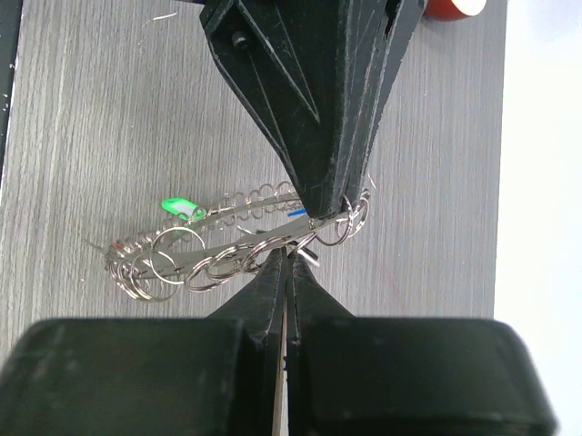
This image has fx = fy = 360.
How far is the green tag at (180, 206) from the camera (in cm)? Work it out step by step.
Physical span ~ 3.7 cm
Edges: (165, 199), (202, 218)
Span in the image = sqrt((202 - 165)**2 + (218 - 199)**2) = 42 px
Distance from the camera = focal length * physical span / span in the image = 360 * 3.7 / 42 = 31.7 cm
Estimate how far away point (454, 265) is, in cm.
56.2
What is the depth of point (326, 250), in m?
0.418
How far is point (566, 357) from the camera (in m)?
0.562
